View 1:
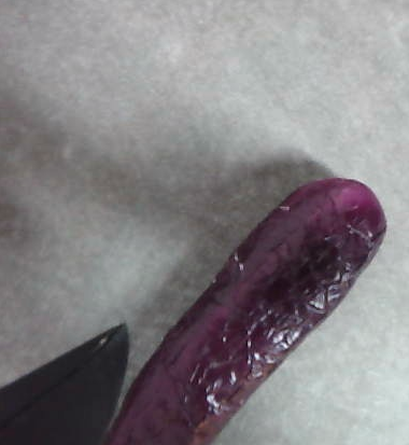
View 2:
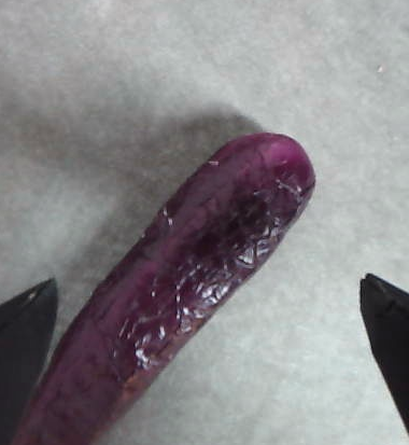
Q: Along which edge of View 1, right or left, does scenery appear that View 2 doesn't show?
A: left
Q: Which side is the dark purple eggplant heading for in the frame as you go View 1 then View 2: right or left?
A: left
